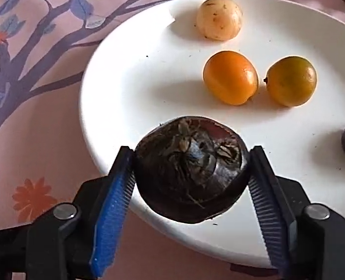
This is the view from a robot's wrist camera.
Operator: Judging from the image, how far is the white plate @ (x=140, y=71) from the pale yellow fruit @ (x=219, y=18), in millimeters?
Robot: 84 mm
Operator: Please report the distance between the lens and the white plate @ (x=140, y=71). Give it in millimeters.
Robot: 238 mm
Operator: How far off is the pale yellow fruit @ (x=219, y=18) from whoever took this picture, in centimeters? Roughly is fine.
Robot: 24 cm
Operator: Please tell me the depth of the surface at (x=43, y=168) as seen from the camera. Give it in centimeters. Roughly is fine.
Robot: 19 cm
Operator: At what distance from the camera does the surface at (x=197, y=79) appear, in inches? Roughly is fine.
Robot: 9 in
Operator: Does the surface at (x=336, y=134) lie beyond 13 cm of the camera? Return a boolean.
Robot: true
